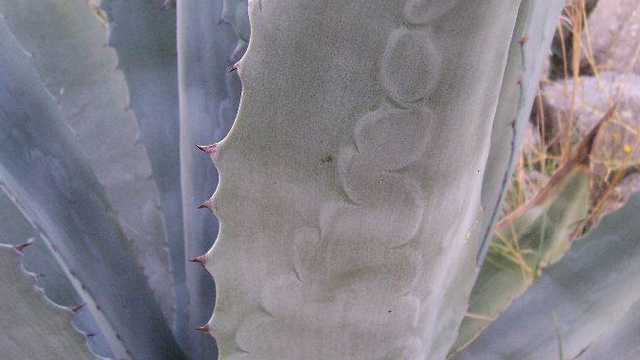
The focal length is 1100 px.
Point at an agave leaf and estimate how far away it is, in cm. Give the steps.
Position in the image: (529, 241)
Opposite edges: (450, 354), (609, 114)
Apparent size = √((609 - 450)² + (354 - 114)²) = 288 px
True size ≈ 36.5 cm
Distance = focal length · true size / apparent size = 1100 · 36.5 / 288 = 139.4 cm
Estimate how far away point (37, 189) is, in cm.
109.9
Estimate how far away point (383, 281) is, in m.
0.983
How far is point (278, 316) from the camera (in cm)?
99.7
